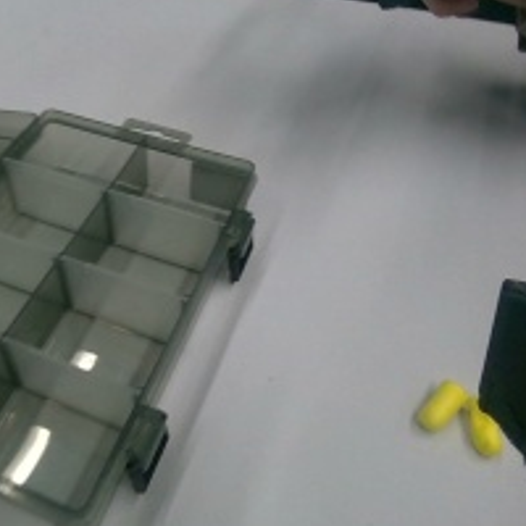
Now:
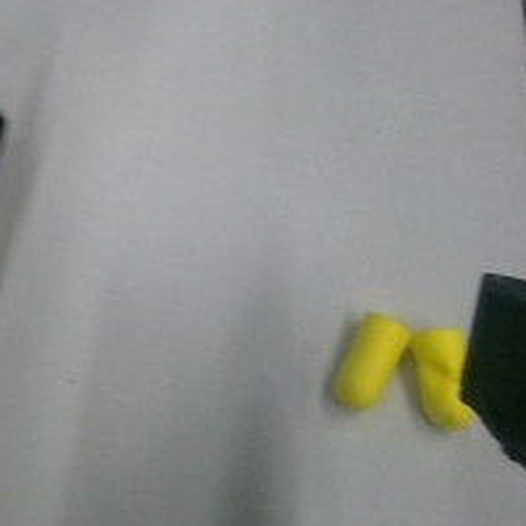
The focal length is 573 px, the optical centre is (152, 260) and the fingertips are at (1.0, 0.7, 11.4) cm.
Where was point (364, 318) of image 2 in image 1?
[441, 383]
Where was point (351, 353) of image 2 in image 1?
[430, 401]
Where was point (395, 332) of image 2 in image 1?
[458, 392]
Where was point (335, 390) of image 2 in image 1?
[418, 418]
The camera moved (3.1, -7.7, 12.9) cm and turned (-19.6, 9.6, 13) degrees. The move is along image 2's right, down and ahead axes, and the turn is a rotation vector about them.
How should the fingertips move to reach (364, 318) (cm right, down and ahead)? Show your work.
In image 1: (441, 383)
Lens distortion: small
Without the rotation = (441, 383) rotated by (19.6, -9.6, -13) degrees = (327, 131)
Disparity in y = 131 - 318 = -187 px
Pixels from centre = 131 - 260 = -129 px
Depth = (focal length * move down - pixels from centre * move ahead) / disparity = (573 * (-7.7) - (-129) * 12.9) / (-187) = (-4412.1 - (-1664.1)) / (-187) = -2748 / (-187) = 14.7 cm
Right of the camera = (x - centre x) * depth / focal length = (364 - 152) * 14.7 / 573 = 5.4 cm
Down from the camera = (y - centre y) * depth / focal length = (318 - 260) * 14.7 / 573 = 1.5 cm
Offset = (right, down, depth) - fingertips = (5.4, 1.5, 14.7) - (1.0, 0.7, 11.4) = (4.4, 0.8, 3.3) cm
Would the fingertips close on that exact spot? no
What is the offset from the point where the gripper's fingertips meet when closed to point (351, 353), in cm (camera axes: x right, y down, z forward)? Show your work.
In image 1: (430, 401)
Lens distortion: small
Without the rotation = (430, 401) rotated by (19.6, -9.6, -13) degrees = (319, 150)
Disparity in y = 150 - 353 = -203 px
Pixels from centre = 150 - 260 = -110 px
Depth = (focal length * move down - pixels from centre * move ahead) / disparity = (573 * (-7.7) - (-110) * 12.9) / (-203) = (-4412.1 - (-1419)) / (-203) = -2993.1 / (-203) = 14.7 cm
Right of the camera = (x - centre x) * depth / focal length = (351 - 152) * 14.7 / 573 = 5.1 cm
Down from the camera = (y - centre y) * depth / focal length = (353 - 260) * 14.7 / 573 = 2.4 cm
Offset = (right, down, depth) - fingertips = (5.1, 2.4, 14.7) - (1.0, 0.7, 11.4) = (4.1, 1.7, 3.3) cm
Would the fingertips close on that exact spot? no
